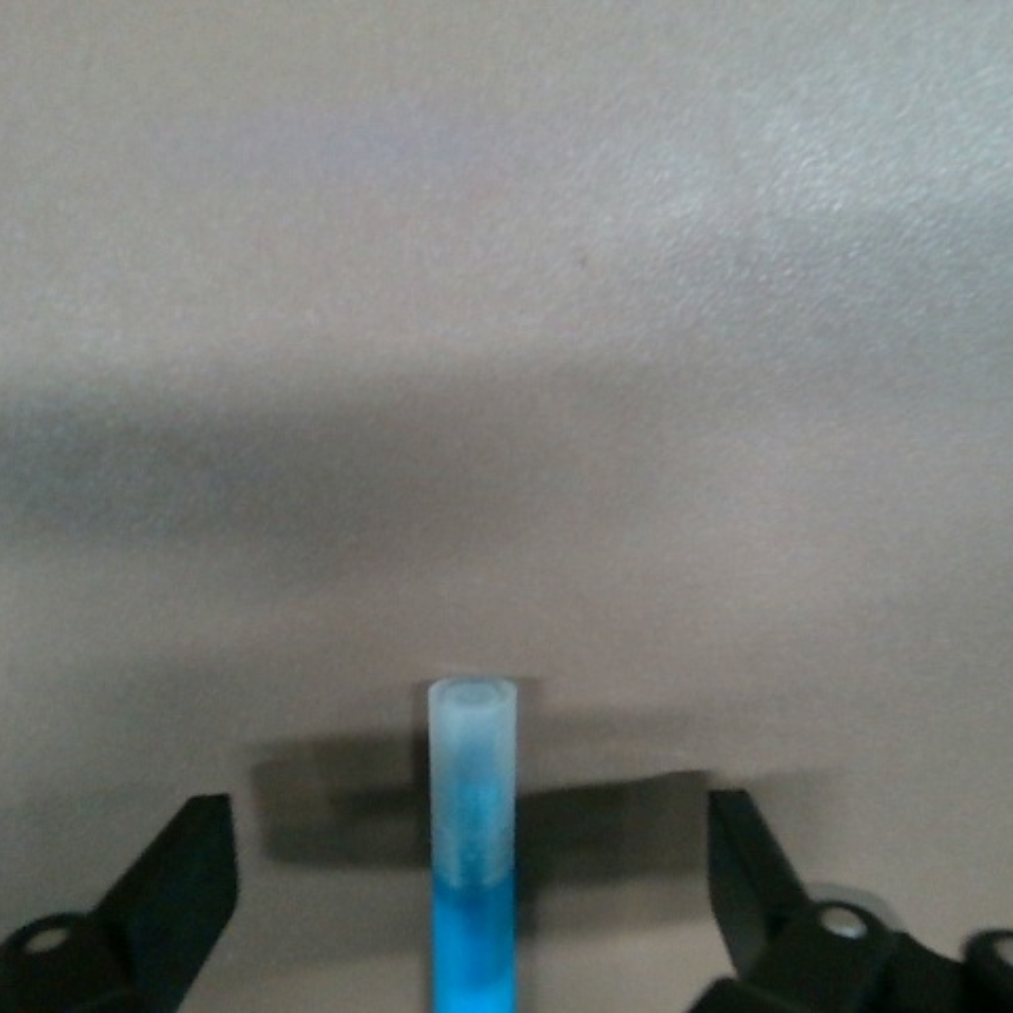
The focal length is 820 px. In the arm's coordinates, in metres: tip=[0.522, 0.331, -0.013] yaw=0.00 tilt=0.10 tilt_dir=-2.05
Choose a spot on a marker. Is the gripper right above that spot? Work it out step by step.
Marker: pixel (473, 843)
Spot straight below the gripper: (472, 807)
Error right in the image ≈ 0.002 m
Error up in the image ≈ 0.004 m
Image right, in the arm's axes = (cos(yaw), sin(yaw)) = (cos(0.00), sin(0.00)) = (1.000, 0.000)
Image up, in the arm's axes = (-sin(yaw), cos(yaw)) = (0.000, 1.000)
Move = error right × image right + error up × image up = 0.002 × (1.000, 0.000) + 0.004 × (0.000, 1.000) = (0.002, 0.004) m
New position = tip + move = (0.522, 0.331) + (0.002, 0.004) = (0.524, 0.335) m
Distance to move = √(0.002² + 0.004²) = 0.004 m
Lined up (within 0.02 m)? 0.004 < 0.02, so yes
